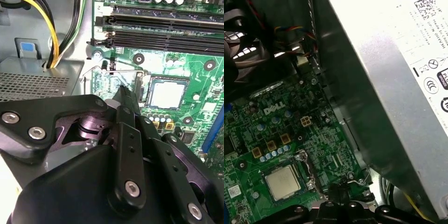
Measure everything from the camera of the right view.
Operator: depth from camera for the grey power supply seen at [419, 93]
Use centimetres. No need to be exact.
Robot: It's roughly 8 centimetres from the lens.
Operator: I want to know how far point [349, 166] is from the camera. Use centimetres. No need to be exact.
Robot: The camera is 22 centimetres from point [349, 166].
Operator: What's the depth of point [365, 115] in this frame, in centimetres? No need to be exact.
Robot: The camera is 12 centimetres from point [365, 115].
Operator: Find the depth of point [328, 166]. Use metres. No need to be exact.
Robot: Depth: 0.22 metres.
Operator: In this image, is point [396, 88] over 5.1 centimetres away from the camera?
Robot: yes
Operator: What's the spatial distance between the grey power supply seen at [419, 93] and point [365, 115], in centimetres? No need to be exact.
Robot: That's roughly 4 centimetres.
